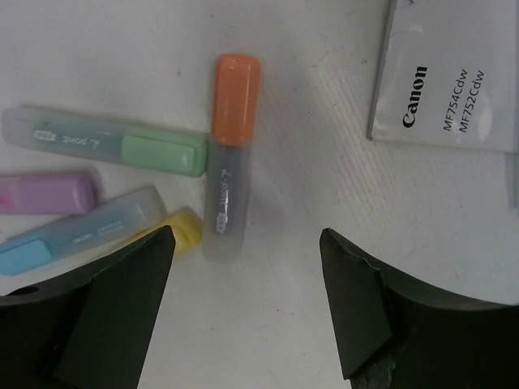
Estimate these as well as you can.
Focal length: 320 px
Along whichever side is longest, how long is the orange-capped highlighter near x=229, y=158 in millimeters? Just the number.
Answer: 122
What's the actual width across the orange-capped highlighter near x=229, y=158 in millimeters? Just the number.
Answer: 23
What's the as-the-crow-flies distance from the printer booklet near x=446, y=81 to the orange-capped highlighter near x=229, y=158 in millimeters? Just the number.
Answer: 117
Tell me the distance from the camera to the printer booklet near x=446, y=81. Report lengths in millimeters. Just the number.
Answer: 157
